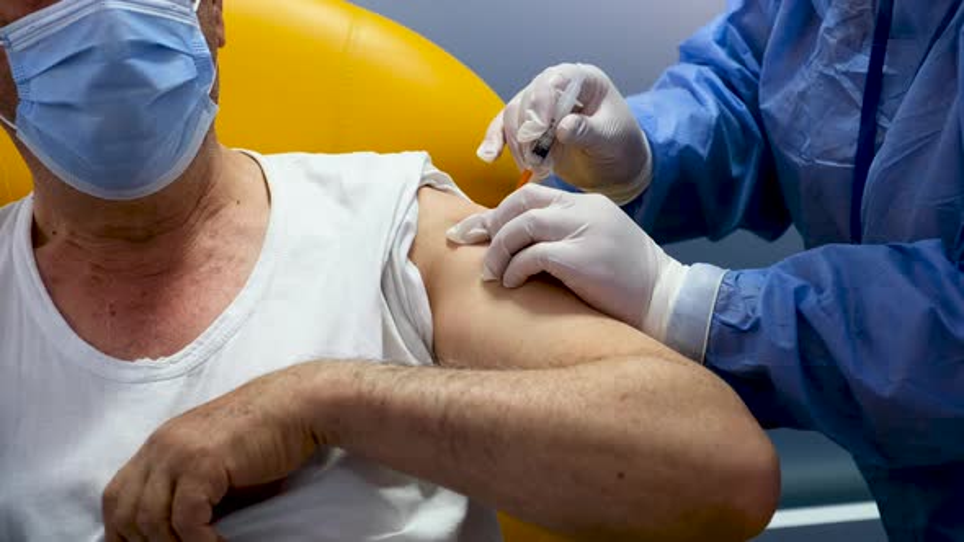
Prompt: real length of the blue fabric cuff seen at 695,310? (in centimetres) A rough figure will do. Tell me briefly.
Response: About 7 cm.

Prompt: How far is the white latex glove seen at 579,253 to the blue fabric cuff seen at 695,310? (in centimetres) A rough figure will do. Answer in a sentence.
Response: It comes to 13 cm.

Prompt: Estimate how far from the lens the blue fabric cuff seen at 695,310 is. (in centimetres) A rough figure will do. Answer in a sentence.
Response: It's 142 cm away.

